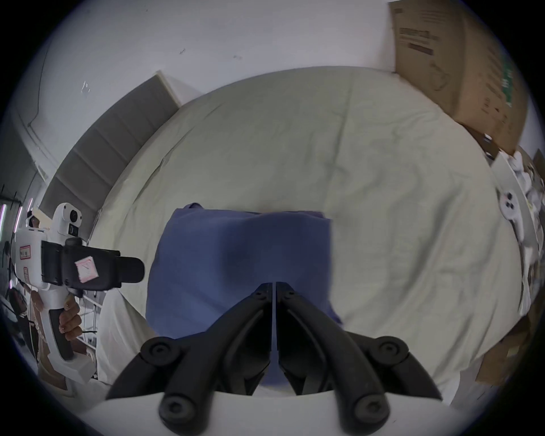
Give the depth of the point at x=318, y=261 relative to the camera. Roughly 144 mm.
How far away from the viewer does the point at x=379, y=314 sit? Roughly 121 mm.
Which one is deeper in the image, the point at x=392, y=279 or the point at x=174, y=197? The point at x=174, y=197.
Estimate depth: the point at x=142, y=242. Roughly 263 mm.
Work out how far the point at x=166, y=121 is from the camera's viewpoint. Roughly 832 mm.
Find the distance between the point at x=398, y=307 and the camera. Roughly 116 mm.
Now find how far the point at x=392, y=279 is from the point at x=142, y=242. Roughly 420 mm.
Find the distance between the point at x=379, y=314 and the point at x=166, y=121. Roughly 1350 mm.
